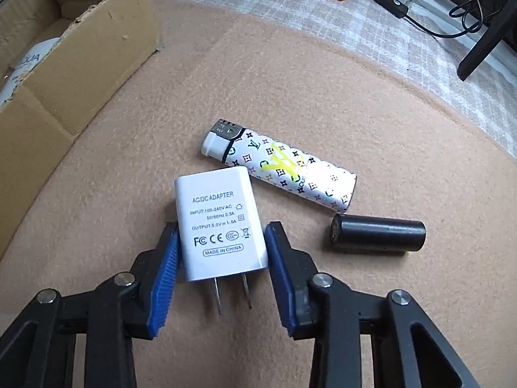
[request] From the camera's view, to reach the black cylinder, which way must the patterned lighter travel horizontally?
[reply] Right.
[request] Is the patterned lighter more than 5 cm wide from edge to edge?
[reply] No.
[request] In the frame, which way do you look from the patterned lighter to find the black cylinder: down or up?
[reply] Down.
